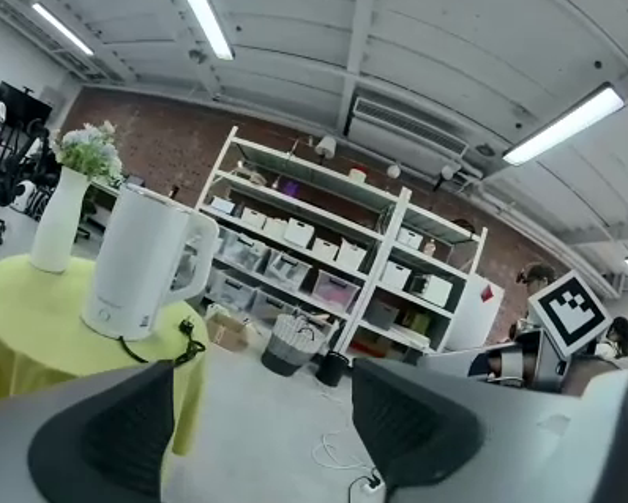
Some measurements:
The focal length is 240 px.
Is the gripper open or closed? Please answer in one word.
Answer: Open
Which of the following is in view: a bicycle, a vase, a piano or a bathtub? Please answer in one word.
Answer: Vase
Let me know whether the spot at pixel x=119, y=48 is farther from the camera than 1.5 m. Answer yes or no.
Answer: yes
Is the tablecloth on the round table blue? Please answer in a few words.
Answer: No, it is yellow.
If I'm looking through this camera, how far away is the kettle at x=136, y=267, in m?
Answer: 0.30
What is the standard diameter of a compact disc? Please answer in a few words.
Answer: Twelve centimetres
